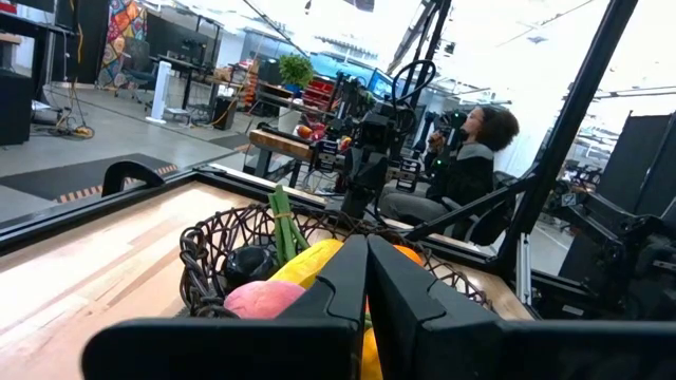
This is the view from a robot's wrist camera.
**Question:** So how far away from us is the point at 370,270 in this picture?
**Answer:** 0.09 m.

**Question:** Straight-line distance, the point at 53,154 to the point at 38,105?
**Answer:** 1.04 m.

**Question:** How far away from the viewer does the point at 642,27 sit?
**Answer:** 3.73 m.

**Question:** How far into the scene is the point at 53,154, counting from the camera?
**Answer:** 2.84 m.

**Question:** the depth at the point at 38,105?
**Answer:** 3.43 m.

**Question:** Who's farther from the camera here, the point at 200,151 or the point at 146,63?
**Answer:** The point at 146,63.

